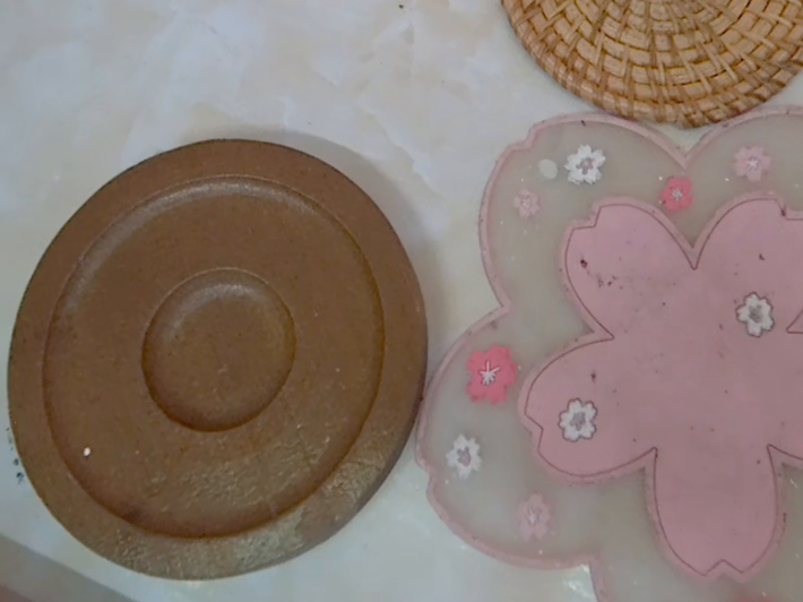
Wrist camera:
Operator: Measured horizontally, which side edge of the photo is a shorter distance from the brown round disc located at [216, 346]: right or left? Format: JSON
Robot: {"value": "left"}
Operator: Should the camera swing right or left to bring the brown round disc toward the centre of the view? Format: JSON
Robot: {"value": "left"}
